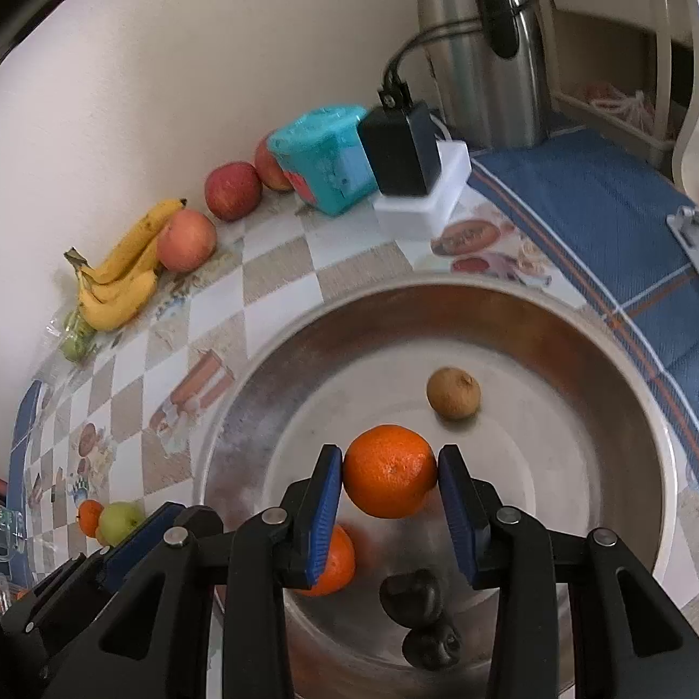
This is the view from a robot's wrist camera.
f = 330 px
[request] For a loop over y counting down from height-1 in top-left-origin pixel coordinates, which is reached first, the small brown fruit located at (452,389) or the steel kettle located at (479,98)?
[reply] the small brown fruit
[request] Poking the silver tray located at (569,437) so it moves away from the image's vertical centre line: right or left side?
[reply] left
